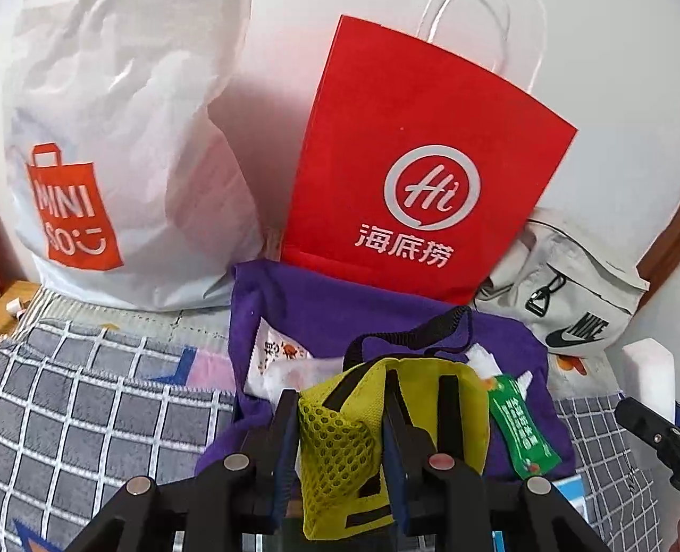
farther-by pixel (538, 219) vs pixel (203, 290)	0.064 m
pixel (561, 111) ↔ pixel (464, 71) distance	0.237 m
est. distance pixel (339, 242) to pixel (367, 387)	0.217 m
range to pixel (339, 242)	0.311 m
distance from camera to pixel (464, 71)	0.199 m
